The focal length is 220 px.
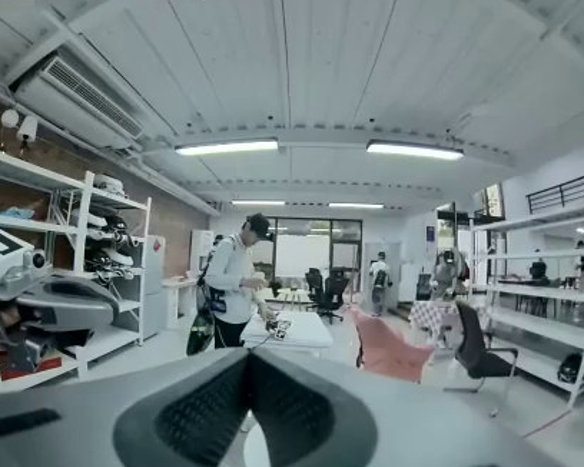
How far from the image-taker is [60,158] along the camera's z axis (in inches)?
59.19

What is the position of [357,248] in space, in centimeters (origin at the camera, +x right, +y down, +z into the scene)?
(158.5, 35.4, 523.2)

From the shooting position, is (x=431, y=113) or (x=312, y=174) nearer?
(x=431, y=113)

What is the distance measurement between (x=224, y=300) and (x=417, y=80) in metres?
2.509

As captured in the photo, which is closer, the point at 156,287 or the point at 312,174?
the point at 156,287

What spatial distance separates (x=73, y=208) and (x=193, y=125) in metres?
1.703

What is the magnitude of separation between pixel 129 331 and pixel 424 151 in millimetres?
4236

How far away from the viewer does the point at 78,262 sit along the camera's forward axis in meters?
1.317

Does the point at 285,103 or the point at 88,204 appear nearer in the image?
the point at 88,204

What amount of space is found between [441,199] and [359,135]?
3.174 metres

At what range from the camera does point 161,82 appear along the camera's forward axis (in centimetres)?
157.1

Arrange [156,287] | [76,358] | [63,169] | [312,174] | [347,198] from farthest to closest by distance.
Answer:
[347,198] > [312,174] > [156,287] > [63,169] > [76,358]

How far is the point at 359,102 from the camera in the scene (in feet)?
6.769

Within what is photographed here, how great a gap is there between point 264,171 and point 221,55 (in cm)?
255.1

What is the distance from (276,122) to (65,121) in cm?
236.7

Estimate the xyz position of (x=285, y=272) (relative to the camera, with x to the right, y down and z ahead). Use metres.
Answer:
(-0.140, 0.933, 5.054)

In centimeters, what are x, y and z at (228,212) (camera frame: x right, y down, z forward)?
(-150.6, -50.9, 494.8)

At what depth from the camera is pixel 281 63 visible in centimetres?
157.4

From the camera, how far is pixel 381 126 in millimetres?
2454

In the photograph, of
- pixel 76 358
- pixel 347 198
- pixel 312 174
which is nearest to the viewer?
pixel 76 358

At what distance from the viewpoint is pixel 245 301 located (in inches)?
59.94

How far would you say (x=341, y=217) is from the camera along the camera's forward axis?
5.208 metres

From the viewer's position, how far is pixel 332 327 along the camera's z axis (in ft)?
13.484
